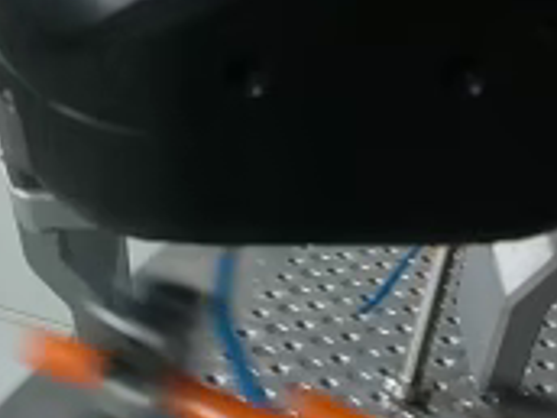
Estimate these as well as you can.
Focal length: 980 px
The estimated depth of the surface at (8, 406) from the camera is 33.1 cm.
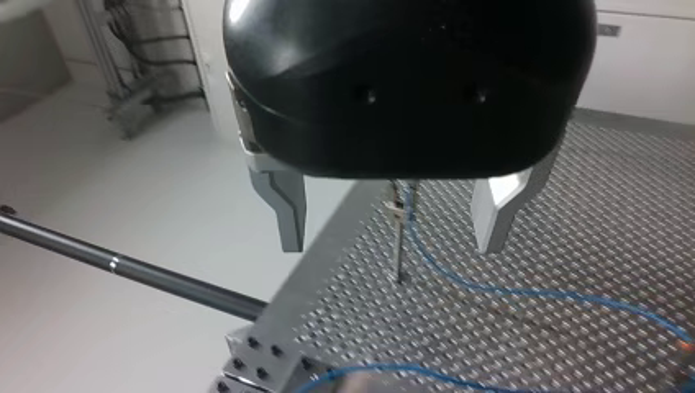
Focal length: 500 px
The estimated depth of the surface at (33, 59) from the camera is 246.2 cm.
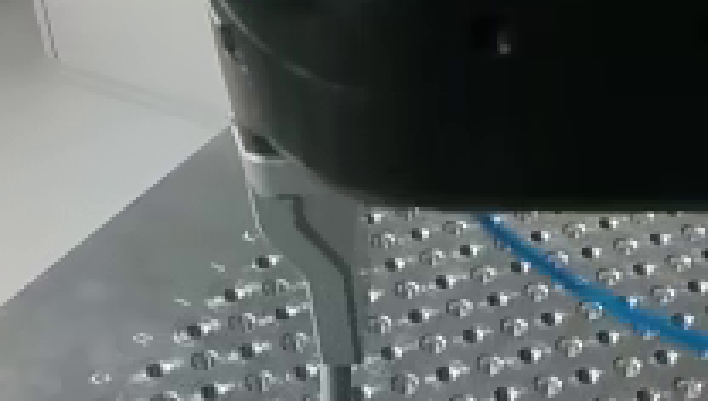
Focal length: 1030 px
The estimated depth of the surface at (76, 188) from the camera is 161.5 cm.
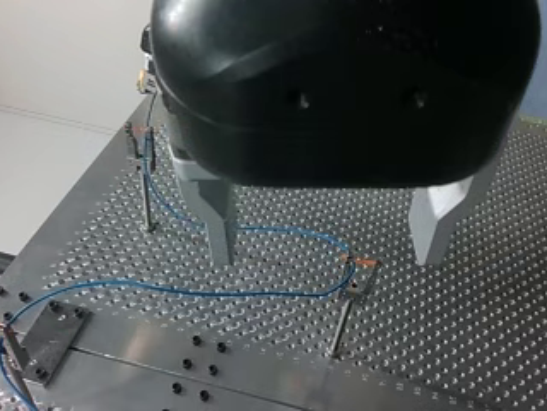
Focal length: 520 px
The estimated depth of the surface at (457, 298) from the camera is 68.4 cm.
